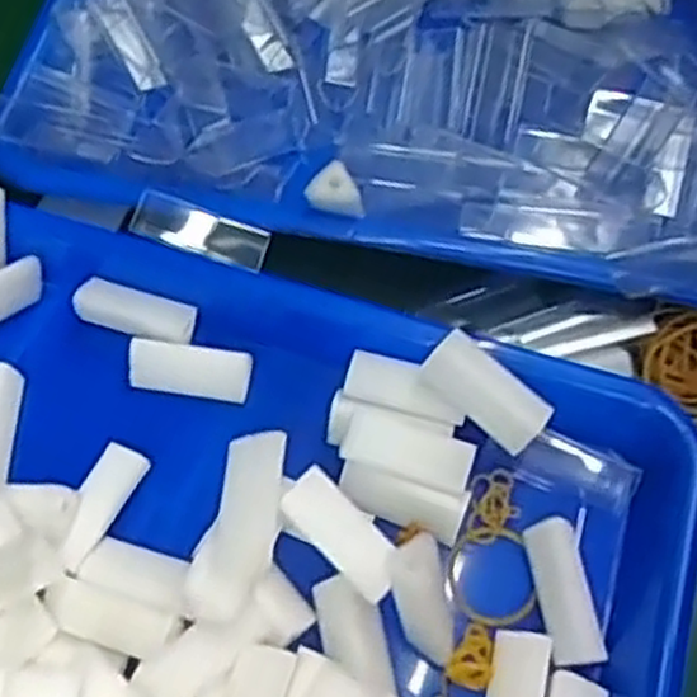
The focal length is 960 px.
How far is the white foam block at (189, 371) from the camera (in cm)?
37.5
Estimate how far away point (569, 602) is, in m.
0.318
